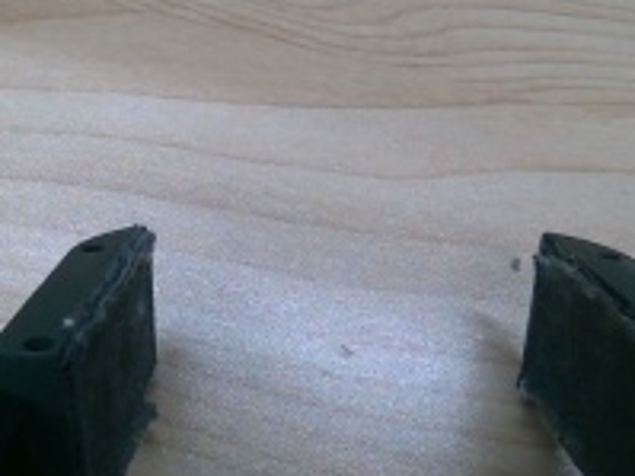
Please give distance of point (x=285, y=71) from point (x=633, y=55). I need it in cm. Format: JSON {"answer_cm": 7.1}
Point (x=400, y=429) vs point (x=33, y=420): is the first one nearer the camera? Format: JSON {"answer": false}
From the camera's point of view, how much farther is point (x=633, y=55) than point (x=97, y=289)? I need it in cm. Format: JSON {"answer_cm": 7.2}
Work out how far point (x=237, y=36) is from point (x=400, y=429). I need it in cm. Format: JSON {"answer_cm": 8.5}
What depth does the camera see point (x=237, y=36) at? I need it in cm. Format: JSON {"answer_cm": 14.3}
What's the depth to point (x=556, y=212)? I need it in cm. Format: JSON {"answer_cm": 12.4}
Compute the depth of point (x=285, y=71) in camera coordinates. I need it in cm. Format: JSON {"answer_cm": 13.8}
